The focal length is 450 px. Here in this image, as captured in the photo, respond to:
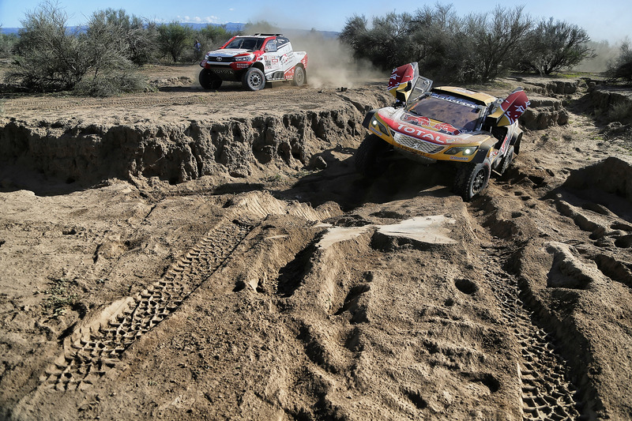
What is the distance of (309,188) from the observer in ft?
27.0

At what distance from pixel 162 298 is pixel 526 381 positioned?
325 centimetres

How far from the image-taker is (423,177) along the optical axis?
27.8 feet

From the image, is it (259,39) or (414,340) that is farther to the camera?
(259,39)

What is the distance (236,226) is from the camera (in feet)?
19.6

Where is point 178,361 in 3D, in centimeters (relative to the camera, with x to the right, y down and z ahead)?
(-106, 116, 344)

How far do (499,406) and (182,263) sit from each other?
11.1 feet

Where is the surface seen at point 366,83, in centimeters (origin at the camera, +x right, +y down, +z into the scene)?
(190, -481, 1691)

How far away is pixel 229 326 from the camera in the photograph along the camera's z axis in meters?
3.81

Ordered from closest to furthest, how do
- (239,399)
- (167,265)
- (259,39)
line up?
(239,399) → (167,265) → (259,39)

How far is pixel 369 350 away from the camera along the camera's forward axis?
356 centimetres

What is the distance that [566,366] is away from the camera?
144 inches

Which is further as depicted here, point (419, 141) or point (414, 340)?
point (419, 141)

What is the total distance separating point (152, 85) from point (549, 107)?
476 inches

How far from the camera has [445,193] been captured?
763 centimetres

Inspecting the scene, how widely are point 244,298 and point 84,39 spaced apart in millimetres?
12010

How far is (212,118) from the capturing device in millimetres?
8391

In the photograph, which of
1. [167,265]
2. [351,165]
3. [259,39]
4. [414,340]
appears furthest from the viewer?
[259,39]

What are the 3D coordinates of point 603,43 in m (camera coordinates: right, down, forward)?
(24.90, -14.48, 38.69)

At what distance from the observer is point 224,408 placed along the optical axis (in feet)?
9.91

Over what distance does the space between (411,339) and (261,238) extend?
7.68 ft

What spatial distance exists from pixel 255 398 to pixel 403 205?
4.40 metres

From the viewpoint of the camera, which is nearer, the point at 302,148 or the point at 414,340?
the point at 414,340
